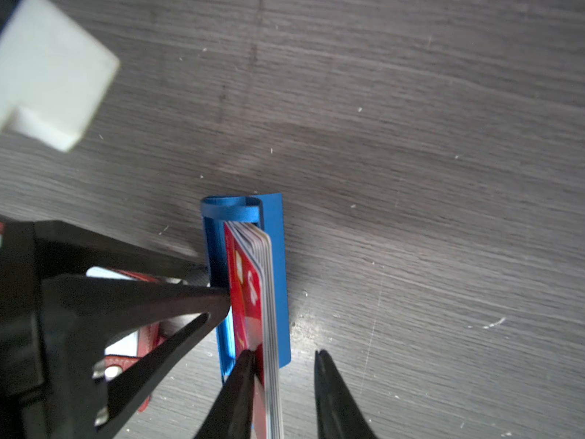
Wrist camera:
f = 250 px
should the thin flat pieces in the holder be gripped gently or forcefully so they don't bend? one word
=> Gently
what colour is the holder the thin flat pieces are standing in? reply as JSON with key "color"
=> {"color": "blue"}
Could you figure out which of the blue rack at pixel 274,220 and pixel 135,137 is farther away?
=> pixel 135,137
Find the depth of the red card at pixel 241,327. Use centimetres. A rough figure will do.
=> 11 cm
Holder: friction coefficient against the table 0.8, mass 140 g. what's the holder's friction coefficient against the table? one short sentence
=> The holder's friction coefficient against the table is 0.8.
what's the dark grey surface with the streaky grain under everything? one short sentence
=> It's a tabletop or similar flat surface with a wood-grain look.
